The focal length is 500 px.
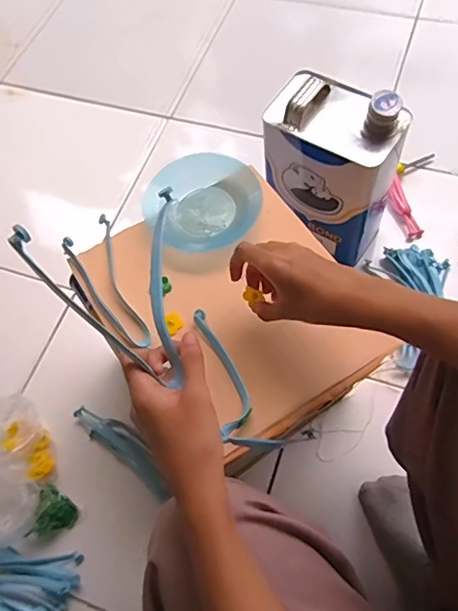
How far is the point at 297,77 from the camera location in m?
0.643

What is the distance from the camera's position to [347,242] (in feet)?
2.430

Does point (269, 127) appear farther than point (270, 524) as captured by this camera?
Yes

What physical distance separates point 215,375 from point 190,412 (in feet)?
0.524

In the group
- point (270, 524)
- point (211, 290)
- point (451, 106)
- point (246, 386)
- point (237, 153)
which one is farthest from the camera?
point (451, 106)

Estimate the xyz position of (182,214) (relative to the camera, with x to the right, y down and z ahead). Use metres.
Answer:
(-0.052, -0.103, 0.563)

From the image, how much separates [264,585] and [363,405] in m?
0.403

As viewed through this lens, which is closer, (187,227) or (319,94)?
(187,227)

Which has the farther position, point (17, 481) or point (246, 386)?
point (17, 481)

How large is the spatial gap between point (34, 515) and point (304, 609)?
430 mm

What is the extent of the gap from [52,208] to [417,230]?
717 mm

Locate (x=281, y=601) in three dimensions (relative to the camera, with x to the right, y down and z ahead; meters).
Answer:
(0.036, 0.204, 0.340)

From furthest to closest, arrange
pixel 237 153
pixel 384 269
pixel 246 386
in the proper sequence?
pixel 237 153 > pixel 384 269 > pixel 246 386

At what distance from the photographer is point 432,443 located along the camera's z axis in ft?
1.280

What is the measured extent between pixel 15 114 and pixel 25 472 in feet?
2.308

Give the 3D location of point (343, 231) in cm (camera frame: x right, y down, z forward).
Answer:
(16.7, -10.8, 72.7)

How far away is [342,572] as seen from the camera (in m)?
0.403

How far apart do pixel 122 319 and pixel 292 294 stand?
0.193 metres

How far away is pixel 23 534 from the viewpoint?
2.088 ft

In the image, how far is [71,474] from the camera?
0.686 metres

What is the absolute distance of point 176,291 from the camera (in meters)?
0.529

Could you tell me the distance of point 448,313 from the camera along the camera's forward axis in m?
0.354

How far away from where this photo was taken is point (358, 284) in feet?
1.269
